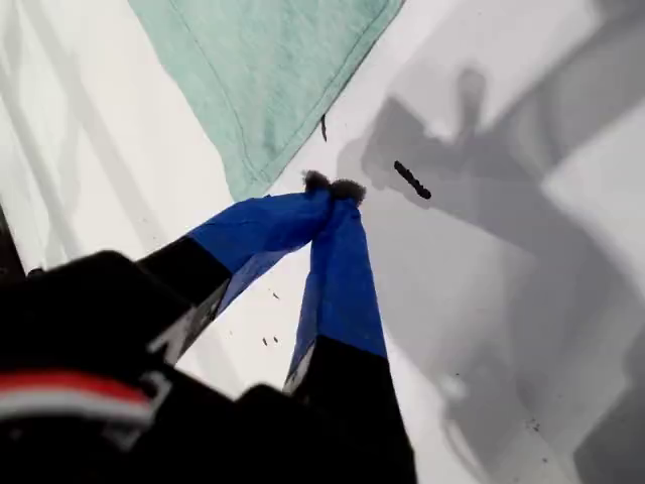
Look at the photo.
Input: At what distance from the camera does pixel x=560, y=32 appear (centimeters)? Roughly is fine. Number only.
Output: 10
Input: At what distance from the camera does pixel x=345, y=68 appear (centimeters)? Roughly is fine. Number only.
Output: 14
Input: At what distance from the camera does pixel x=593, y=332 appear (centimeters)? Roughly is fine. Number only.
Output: 11
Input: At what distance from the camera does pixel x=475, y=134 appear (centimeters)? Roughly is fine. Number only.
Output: 12
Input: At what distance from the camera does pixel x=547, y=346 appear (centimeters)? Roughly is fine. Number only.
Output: 12
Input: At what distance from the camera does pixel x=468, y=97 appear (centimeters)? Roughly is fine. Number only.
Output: 12
